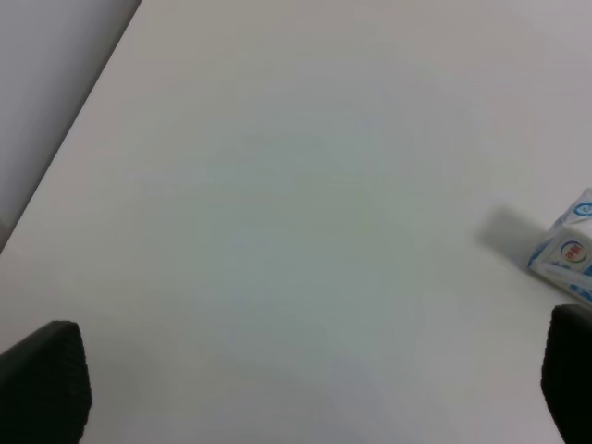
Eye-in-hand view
(1) The carton @ x=566, y=259, left or right of the fingertips, and how much? (Unit: centimeters)
Solution: Right 17.5 cm
(2) How far is it, along the gripper's heading, from the fingertips to the carton @ x=566, y=259? (Unit: centimeters)
Solution: About 23.2 cm
